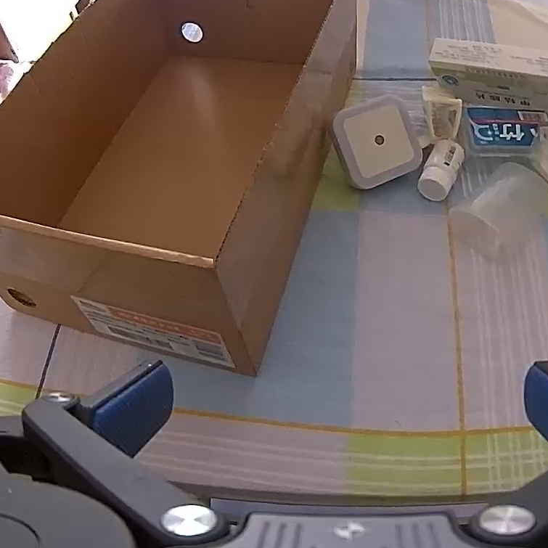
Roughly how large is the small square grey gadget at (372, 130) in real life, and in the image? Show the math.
True size ~ 6.3 cm
Endpoints: (363, 102), (389, 180)
Size in the image = sqrt((389 - 363)**2 + (180 - 102)**2) = 82 px
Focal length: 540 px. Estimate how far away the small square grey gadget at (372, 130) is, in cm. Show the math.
Distance from the camera = focal length * true size / size in the image = 540 * 6.3 / 82 = 41.5 cm
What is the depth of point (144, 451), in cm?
30.4
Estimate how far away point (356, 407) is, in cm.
32.4
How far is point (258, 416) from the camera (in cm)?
32.0
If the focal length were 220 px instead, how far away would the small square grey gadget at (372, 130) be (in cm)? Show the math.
Distance from the camera = focal length * true size / size in the image = 220 * 6.3 / 82 = 16.9 cm
